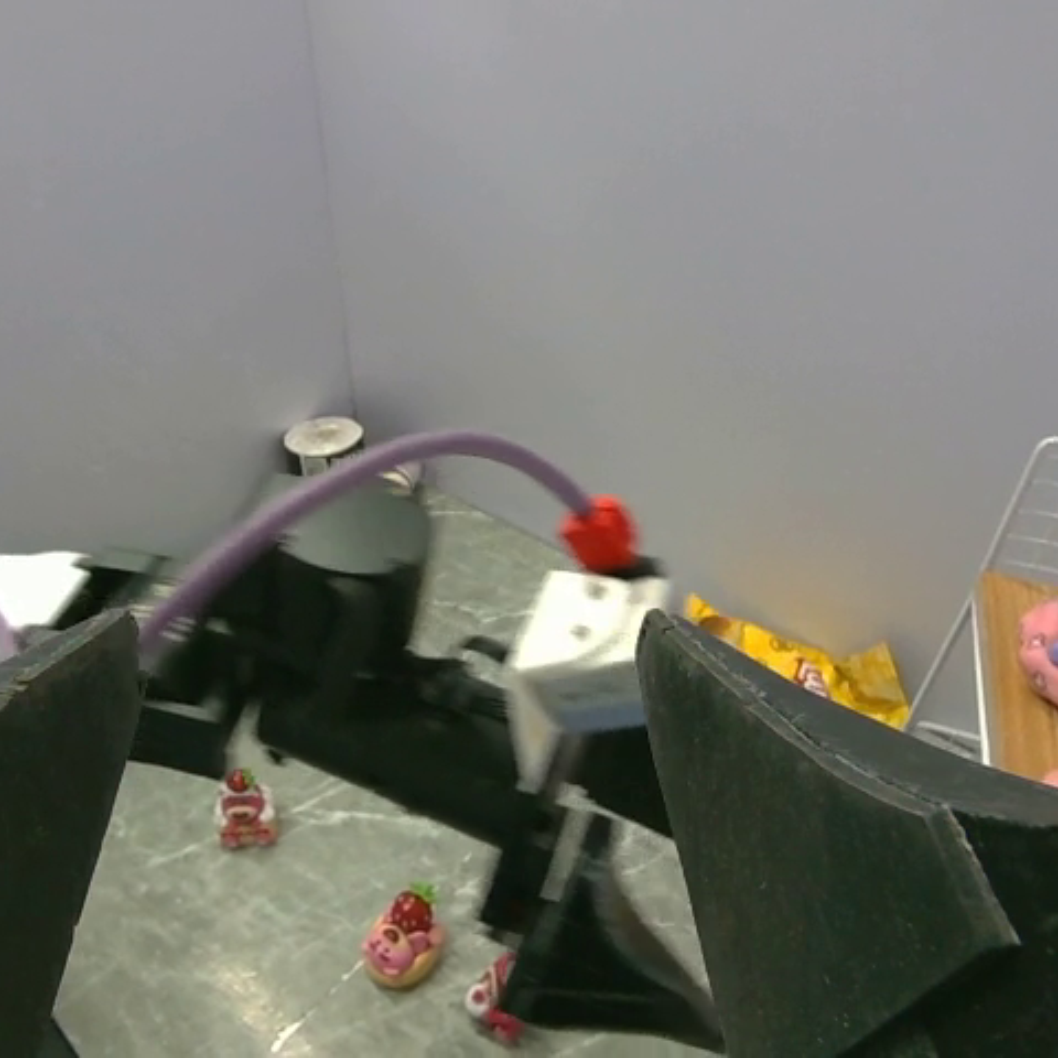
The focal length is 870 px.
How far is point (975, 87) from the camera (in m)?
0.58
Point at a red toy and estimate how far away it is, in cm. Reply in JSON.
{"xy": [247, 821], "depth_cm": 73.9}
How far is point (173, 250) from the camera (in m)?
0.92
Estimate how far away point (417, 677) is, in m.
0.32
